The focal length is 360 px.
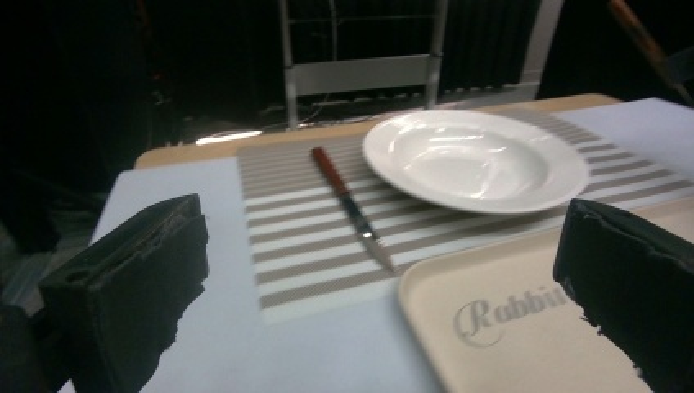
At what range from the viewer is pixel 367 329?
0.741ft

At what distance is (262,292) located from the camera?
0.824ft

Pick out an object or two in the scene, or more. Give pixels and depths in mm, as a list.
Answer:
- plate [475,159]: 398 mm

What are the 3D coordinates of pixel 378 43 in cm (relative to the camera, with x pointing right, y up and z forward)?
(18.2, 88.6, 204.2)

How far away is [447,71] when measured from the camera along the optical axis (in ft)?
7.864

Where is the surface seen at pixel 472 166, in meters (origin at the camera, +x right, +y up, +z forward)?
(0.135, 0.034, 0.385)

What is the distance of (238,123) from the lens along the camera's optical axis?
1.775 meters

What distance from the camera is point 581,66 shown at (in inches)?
51.56

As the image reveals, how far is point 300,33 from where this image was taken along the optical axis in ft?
5.901

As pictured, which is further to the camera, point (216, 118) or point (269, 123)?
point (269, 123)

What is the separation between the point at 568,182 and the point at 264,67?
6.438ft

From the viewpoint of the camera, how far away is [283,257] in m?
0.280

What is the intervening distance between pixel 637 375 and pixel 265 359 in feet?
0.692

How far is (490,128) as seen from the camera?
418 mm

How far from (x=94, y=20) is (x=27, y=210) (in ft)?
2.084

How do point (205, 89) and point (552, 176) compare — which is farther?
point (205, 89)

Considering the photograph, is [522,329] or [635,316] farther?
[522,329]

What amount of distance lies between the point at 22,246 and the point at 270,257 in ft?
4.457
